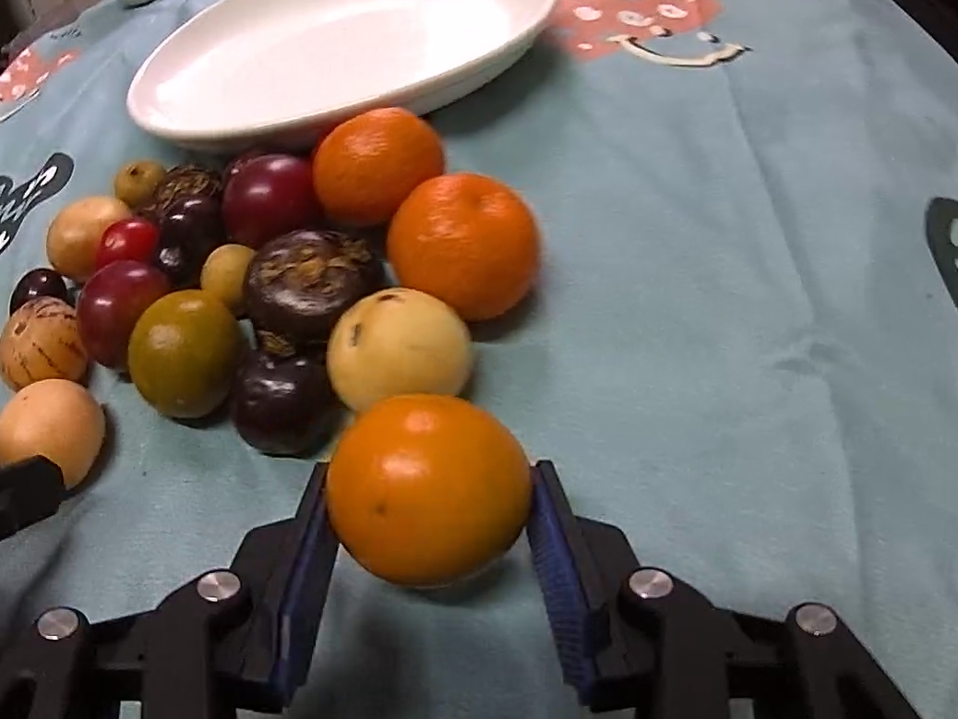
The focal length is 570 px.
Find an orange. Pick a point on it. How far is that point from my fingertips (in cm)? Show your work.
Where the fingertips would meet: pixel (442, 491), depth ≈ 12.9 cm
Orange: pixel (426, 479), depth ≈ 9.3 cm
Ahead = object depth - fingertip depth = 9.3 - 12.9 = -3.6 cm
Right of the fingertips ≈ -0.3 cm
Down from the fingertips ≈ -1.2 cm
Distance = sqrt(ahead^2 + right^2 + down^2) = sqrt((-3.6)^2 + (-0.3)^2 + (-1.2)^2) = 3.8 cm
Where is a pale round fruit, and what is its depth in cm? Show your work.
Location: (396, 341)
Edges: (326, 358), (468, 335)
Span in the image = sqrt((468 - 326)^2 + (358 - 335)^2) = 144 px
Actual span ≈ 3.9 cm
Distance from the camera = focal length * actual span / span in the image = 570 * 3.9 / 144 = 15.4 cm
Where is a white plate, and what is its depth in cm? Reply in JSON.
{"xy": [411, 25], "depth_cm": 31.2}
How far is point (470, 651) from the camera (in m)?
0.118
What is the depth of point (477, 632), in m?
0.121
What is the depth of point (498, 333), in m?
0.175
